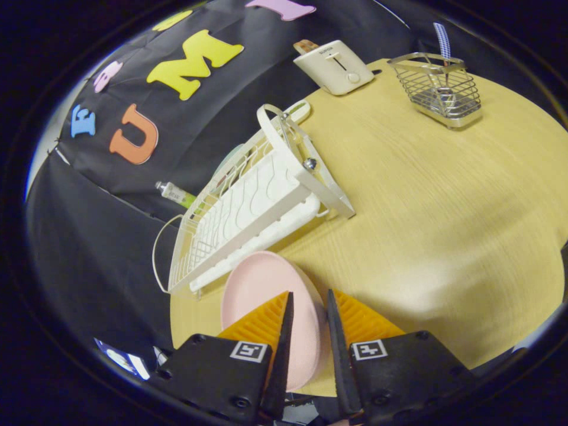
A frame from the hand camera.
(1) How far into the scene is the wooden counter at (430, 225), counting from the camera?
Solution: 12.7 cm
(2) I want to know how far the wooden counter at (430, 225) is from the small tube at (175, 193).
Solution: 69.2 cm
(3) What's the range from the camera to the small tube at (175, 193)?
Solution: 58.8 cm
